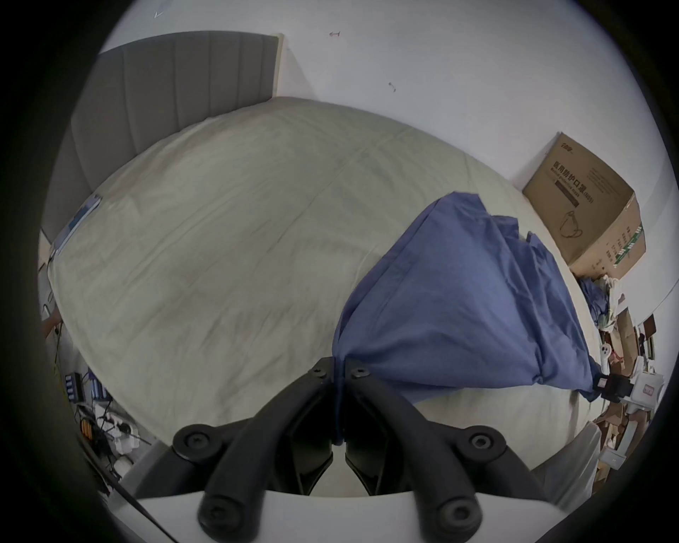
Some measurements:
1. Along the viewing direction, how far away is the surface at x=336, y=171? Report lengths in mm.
around 316 mm
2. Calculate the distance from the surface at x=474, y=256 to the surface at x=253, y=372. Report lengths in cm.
around 31.2 cm
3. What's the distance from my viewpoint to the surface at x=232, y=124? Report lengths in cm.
around 40.9 cm
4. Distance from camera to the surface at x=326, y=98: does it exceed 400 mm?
yes
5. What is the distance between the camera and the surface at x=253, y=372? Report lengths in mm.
around 130 mm
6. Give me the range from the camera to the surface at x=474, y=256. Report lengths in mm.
around 258 mm
